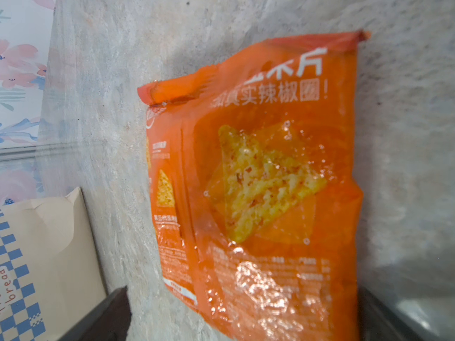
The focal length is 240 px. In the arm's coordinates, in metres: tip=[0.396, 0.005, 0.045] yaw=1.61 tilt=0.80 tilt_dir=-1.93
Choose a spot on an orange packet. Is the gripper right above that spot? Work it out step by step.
Orange packet: at (258, 195)
Where the gripper would land: (242, 298)
Gap right in the image ~ 0.006 m
Gap up in the image ~ 0.042 m
Image right, in the arm's axes = (cos(yaw), sin(yaw)) = (cos(1.61), sin(1.61)) = (-0.039, 0.999)
Image up, in the arm's axes = (-sin(yaw), cos(yaw)) = (-0.999, -0.039)
Move = gap right * image right + gap up * image up = 0.006 * (-0.039, 0.999) + 0.042 * (-0.999, -0.039) = (-0.042, 0.004) m
Target = tip + move = (0.396, 0.005) + (-0.042, 0.004) = (0.354, 0.009) m
Length of the move = sqrt((-0.042)**2 + 0.004**2) = 0.042 m
Lined up (within 0.02 m)? 0.042 >= 0.02, so no
